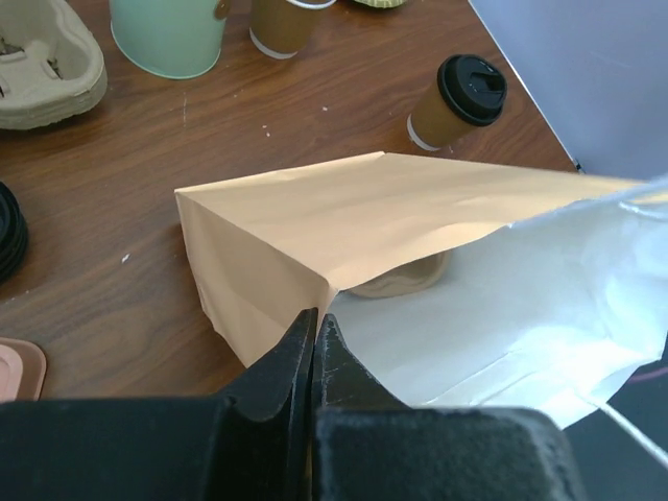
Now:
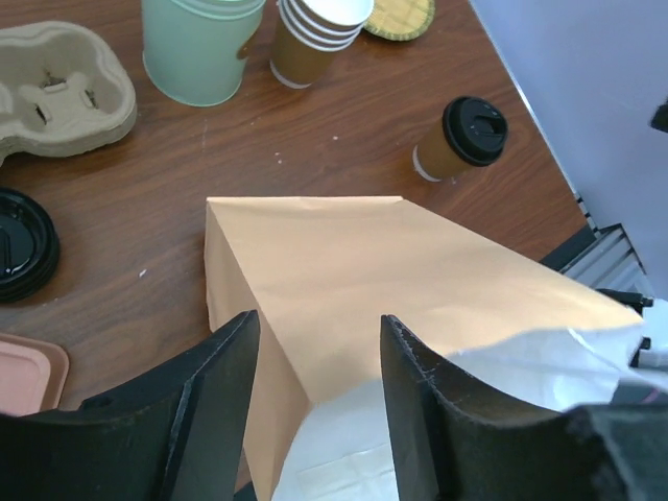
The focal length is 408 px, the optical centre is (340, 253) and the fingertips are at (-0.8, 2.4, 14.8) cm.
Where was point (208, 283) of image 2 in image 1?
[193, 268]
